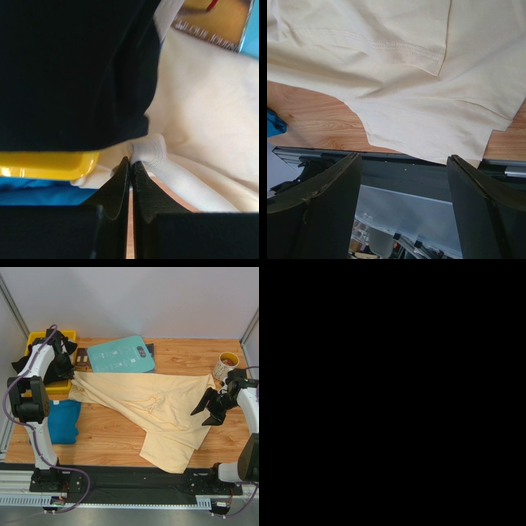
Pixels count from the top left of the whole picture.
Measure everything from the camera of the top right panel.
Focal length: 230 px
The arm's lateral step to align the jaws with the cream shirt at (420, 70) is 0.7 inches to the right.
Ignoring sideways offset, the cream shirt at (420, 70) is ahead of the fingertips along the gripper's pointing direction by 4.8 inches.
